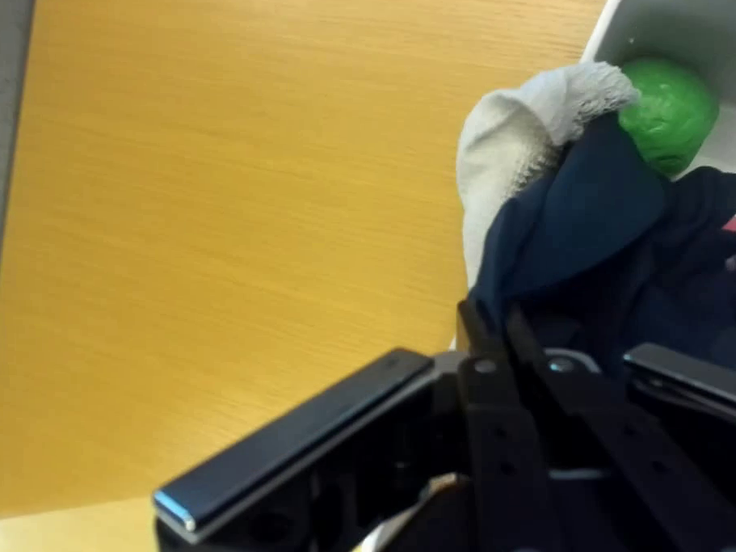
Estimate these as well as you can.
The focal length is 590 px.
[request] Give me the depth of pixel (48,492). Reply in plain English.
[reply] Along the camera's viewing axis, pixel (48,492) is 676 mm out.
[request] Pixel (268,373) is how far from the camera? Reply in plain English.
[reply] In this image, the depth of pixel (268,373) is roughly 574 mm.
[request] Where along the depth axis is pixel (279,392), counting from the camera? Reply in plain English.
[reply] Relative to the camera, pixel (279,392) sits at a depth of 570 mm.
[request] Is pixel (448,499) less than 37 mm from the camera? Reply YES or NO.
[reply] NO.
